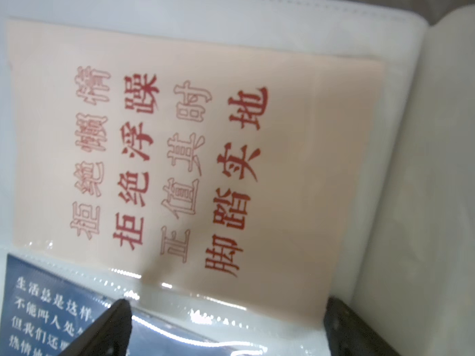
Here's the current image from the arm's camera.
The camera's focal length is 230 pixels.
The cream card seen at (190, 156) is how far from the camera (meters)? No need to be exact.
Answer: 0.09 meters.
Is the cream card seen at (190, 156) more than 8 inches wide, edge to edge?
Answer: No.
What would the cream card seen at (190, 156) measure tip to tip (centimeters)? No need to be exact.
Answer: 13 centimeters or so.
